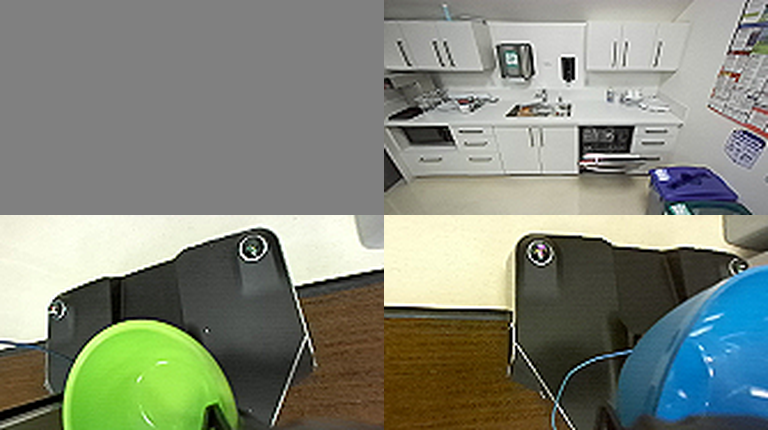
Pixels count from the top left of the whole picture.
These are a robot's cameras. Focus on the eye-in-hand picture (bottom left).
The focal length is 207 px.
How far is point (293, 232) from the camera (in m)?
0.67
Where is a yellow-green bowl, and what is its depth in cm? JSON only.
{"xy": [145, 383], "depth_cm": 17.3}
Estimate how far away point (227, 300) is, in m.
0.42
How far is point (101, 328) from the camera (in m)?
0.53
